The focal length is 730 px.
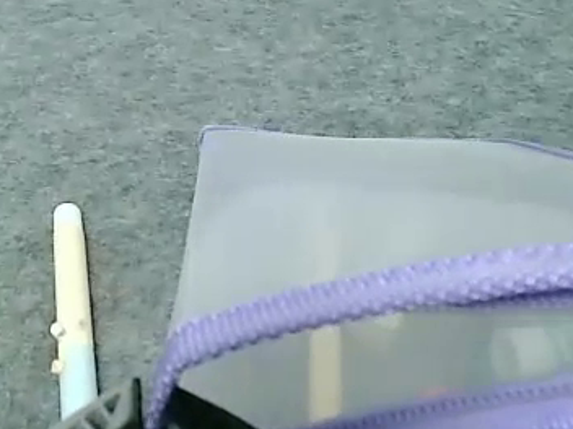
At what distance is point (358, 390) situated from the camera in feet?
0.807

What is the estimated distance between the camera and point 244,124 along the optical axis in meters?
0.346

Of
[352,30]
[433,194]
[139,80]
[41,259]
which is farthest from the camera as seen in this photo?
[352,30]

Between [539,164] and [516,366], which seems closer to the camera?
[516,366]

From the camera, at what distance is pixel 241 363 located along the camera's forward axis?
25.0 cm

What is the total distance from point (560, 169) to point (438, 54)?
98 mm

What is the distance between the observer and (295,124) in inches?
13.78

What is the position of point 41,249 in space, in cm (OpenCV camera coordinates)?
(-9.5, 1.3, 27.7)

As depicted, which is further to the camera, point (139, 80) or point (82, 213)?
point (139, 80)

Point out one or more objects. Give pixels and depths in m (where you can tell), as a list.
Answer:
- white pen (70, 298): 0.249 m
- zipper band (450, 281)

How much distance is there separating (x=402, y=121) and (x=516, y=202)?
0.222 ft

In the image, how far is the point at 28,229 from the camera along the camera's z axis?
0.927 ft

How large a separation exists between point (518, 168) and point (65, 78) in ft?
0.705

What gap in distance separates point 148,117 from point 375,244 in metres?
0.123

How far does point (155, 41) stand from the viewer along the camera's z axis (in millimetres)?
388

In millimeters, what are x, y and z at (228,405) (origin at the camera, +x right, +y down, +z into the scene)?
(-19, 63, 237)

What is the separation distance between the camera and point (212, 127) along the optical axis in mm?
342

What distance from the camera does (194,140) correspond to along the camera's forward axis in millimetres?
334
